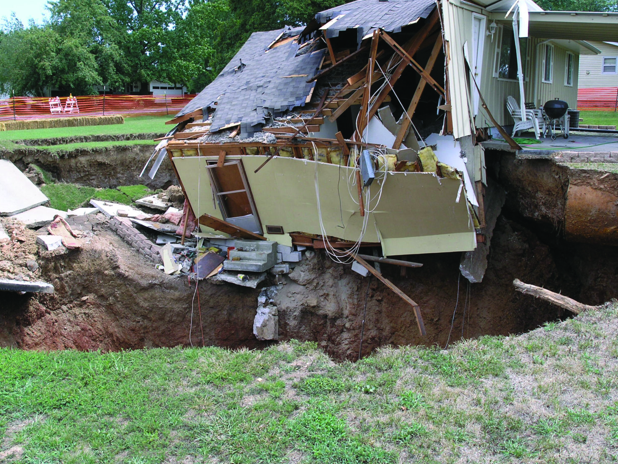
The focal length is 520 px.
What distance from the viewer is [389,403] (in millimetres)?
5241

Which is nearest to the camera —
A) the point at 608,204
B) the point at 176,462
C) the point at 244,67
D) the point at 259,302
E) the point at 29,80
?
the point at 176,462

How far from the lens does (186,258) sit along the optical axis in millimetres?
11342

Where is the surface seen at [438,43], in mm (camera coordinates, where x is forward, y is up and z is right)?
(9140, 3334, 2290)

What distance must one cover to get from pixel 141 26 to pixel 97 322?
1442 inches

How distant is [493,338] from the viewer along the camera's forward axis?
6575 mm

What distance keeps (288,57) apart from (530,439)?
993cm

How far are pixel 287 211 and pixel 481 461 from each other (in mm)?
6754

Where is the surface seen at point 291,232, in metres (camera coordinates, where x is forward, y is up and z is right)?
(10.82, -0.01, -0.38)

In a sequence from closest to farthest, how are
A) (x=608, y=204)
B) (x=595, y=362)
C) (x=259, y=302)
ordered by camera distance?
(x=595, y=362), (x=608, y=204), (x=259, y=302)

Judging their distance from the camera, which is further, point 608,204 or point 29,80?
point 29,80

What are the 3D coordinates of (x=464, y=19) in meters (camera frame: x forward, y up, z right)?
(9.81, 4.03, 2.94)

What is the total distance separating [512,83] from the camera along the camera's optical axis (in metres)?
13.0

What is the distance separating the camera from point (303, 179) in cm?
977

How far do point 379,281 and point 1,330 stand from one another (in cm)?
720

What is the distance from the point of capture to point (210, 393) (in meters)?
5.59

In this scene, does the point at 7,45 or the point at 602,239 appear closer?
the point at 602,239

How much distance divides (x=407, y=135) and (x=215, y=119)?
158 inches

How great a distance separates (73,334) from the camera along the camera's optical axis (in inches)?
395

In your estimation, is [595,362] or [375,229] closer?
[595,362]

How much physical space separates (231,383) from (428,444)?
7.32 ft

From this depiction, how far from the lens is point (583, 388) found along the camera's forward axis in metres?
5.17

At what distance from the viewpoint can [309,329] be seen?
34.3 ft
